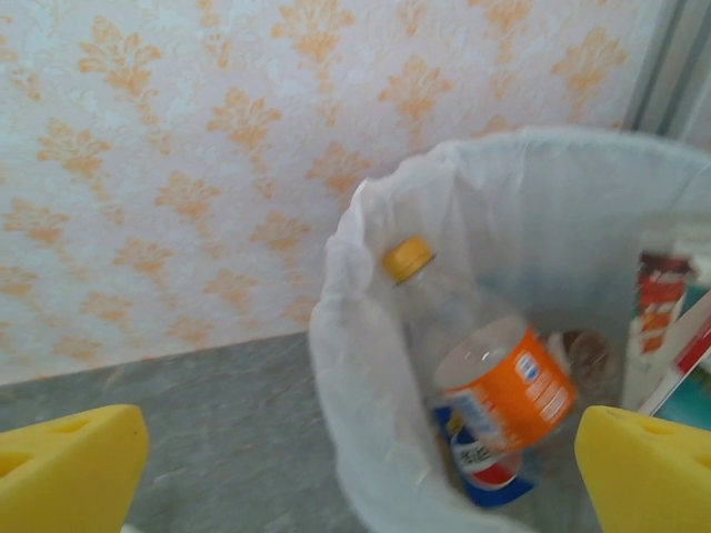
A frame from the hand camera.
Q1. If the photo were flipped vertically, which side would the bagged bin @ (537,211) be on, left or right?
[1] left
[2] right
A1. 2

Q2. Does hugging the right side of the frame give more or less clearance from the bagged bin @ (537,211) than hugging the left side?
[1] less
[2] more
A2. 1

